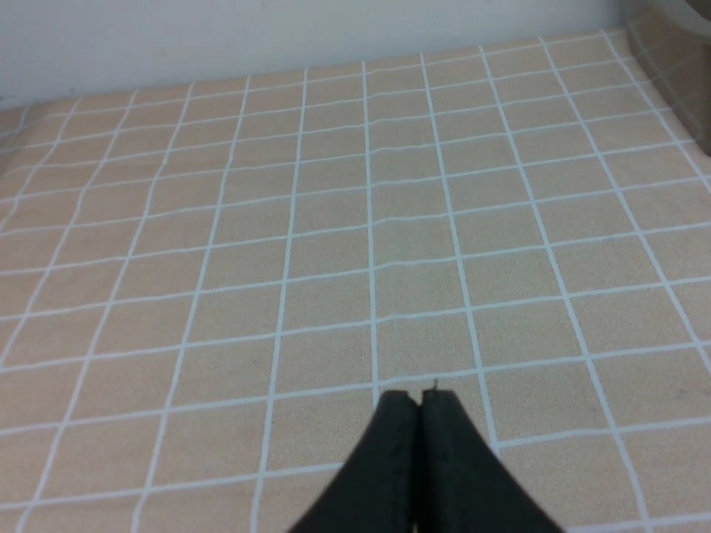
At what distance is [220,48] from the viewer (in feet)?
1.829

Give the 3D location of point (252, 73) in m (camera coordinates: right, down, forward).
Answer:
(-0.085, -0.161, 0.571)

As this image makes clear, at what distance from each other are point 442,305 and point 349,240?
0.265 ft

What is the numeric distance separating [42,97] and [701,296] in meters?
0.538

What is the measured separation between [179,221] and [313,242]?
9.3cm

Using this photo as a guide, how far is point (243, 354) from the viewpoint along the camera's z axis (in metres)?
0.324

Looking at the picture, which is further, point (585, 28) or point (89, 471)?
point (585, 28)

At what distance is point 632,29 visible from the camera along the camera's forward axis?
1.540 feet

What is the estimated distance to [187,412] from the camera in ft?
0.994

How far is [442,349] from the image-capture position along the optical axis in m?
0.295

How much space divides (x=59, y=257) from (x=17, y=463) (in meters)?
0.148

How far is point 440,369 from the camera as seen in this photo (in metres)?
0.286

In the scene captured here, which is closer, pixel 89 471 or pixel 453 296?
pixel 89 471

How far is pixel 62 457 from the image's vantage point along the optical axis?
297 mm

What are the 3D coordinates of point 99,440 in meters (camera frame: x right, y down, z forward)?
(-0.111, 0.076, 0.300)

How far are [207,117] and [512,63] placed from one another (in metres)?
0.236

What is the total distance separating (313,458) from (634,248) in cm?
18.4

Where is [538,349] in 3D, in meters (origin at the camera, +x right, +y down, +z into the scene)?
(0.079, 0.036, 0.283)

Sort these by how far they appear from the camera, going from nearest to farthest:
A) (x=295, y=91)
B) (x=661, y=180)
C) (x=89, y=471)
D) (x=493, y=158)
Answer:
(x=89, y=471), (x=661, y=180), (x=493, y=158), (x=295, y=91)

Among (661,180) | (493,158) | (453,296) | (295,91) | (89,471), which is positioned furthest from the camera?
(295,91)

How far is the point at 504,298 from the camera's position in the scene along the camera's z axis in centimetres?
31.0

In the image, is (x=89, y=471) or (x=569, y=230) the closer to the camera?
(x=89, y=471)

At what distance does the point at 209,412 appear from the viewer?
300mm
